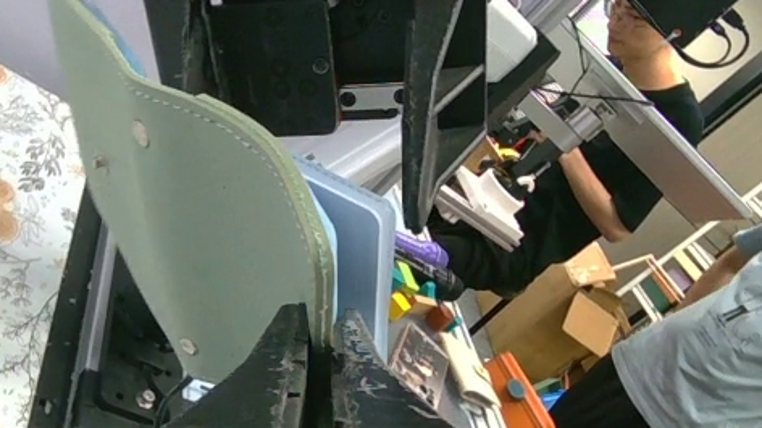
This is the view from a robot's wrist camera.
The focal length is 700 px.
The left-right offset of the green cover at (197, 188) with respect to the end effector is 2.6cm left.
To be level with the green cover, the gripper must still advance 2.1cm.
